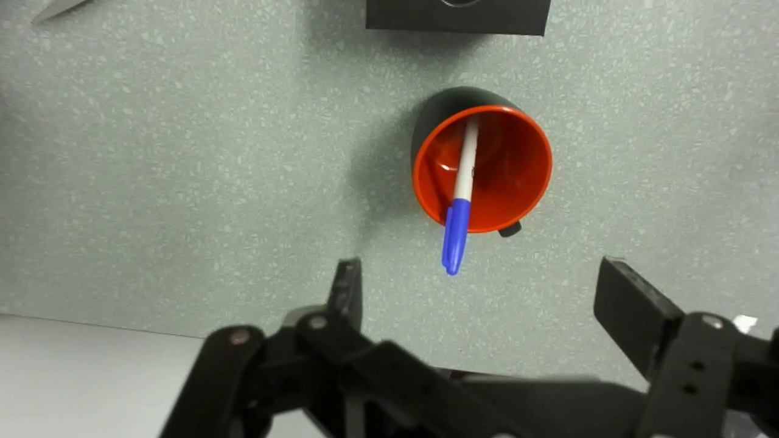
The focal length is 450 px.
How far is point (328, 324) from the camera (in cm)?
11.4
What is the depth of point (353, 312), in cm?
13.3
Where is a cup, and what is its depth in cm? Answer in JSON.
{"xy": [512, 169], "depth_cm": 32.9}
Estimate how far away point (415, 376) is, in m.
0.088
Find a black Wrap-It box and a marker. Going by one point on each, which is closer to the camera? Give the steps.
Black Wrap-It box: at (509, 19), depth ≈ 25.0 cm
Marker: at (458, 212), depth ≈ 29.3 cm
Comparison: 25.0 < 29.3
Closer: black Wrap-It box
